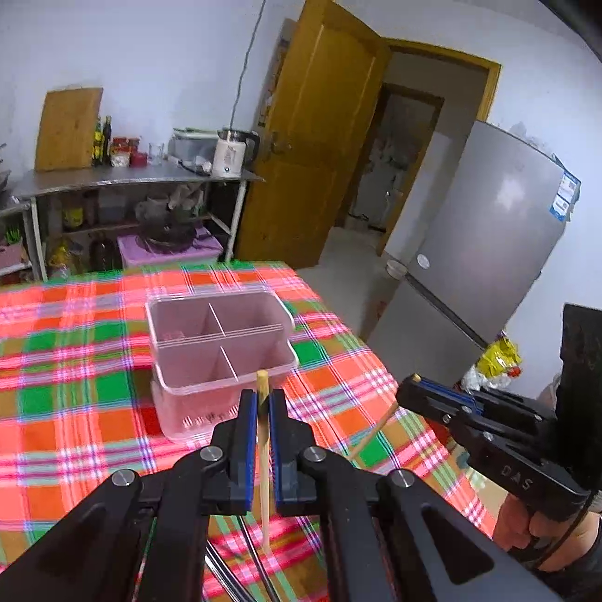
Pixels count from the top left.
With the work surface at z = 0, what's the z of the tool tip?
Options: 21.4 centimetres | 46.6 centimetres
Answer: 21.4 centimetres
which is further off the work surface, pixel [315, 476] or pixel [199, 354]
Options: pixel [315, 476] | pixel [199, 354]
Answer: pixel [315, 476]
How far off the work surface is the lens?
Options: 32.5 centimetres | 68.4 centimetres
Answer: 32.5 centimetres
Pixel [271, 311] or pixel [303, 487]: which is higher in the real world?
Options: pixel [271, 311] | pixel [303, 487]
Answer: pixel [303, 487]
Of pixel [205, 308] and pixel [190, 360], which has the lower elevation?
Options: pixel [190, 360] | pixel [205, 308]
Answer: pixel [190, 360]
